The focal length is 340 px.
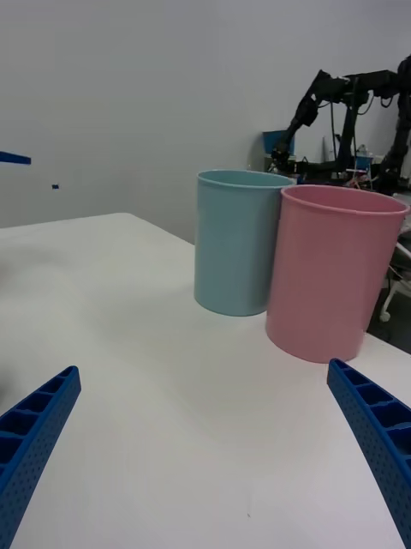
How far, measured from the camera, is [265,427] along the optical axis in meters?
0.372

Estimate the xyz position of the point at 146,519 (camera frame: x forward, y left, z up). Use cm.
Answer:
(28.0, 4.7, -20.3)

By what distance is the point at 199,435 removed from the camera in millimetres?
359

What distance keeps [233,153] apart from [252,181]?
1.496 meters

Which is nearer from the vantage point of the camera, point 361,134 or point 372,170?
point 372,170

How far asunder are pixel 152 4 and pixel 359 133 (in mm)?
1982

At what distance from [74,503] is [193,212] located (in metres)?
1.798

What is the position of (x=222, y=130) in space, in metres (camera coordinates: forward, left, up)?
(1.894, -0.113, 0.825)

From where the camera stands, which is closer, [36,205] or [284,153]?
[284,153]

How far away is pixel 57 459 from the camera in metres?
0.322

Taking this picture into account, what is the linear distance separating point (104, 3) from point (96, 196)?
76.7 cm

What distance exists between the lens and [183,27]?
1.546m

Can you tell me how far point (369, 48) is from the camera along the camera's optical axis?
241.7cm

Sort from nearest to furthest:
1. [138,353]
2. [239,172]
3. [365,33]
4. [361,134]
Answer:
[138,353] → [239,172] → [365,33] → [361,134]

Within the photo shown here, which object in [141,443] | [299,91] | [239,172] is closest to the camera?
[141,443]

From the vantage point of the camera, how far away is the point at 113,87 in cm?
145.7

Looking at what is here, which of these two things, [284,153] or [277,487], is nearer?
[277,487]

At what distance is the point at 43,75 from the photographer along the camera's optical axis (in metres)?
1.284

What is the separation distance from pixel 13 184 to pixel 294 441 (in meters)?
1.437

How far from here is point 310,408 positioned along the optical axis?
0.401 metres

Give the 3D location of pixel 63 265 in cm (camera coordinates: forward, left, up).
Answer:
(72.4, 29.8, 2.5)

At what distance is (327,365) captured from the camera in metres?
0.477

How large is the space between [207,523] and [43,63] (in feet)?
5.086
